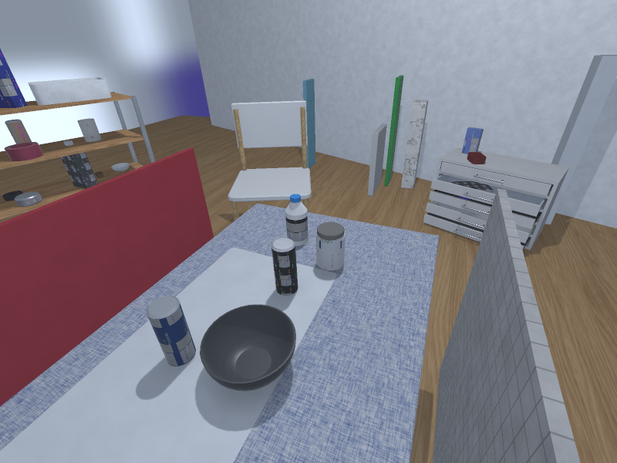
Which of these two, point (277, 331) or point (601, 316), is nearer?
point (277, 331)

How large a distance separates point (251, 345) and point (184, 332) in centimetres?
12.8

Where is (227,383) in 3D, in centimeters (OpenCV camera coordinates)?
(-12.4, 23.2, 46.6)

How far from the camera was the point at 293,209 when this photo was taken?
2.775 feet

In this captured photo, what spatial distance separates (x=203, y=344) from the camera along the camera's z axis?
52.7 cm

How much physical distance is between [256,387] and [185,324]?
0.566 ft

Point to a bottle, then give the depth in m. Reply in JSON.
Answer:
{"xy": [297, 221], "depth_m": 0.854}

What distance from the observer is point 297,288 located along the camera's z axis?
72.6 cm

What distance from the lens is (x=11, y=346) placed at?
736mm

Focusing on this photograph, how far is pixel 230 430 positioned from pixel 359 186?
2.49m

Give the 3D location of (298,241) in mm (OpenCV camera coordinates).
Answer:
(-28, 30, 891)

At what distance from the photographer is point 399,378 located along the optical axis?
21.07 inches

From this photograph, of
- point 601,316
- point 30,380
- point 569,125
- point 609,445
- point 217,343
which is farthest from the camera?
point 569,125

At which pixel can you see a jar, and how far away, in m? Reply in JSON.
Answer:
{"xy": [330, 246], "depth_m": 0.745}

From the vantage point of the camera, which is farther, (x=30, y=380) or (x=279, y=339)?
(x=30, y=380)

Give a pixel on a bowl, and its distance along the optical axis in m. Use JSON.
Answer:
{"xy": [248, 346], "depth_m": 0.594}

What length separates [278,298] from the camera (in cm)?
71.3

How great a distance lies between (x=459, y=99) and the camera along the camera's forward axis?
7.889ft

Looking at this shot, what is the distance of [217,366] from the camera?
0.54m

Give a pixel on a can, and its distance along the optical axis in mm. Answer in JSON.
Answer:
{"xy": [171, 330], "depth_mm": 518}

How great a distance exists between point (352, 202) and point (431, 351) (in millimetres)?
1439
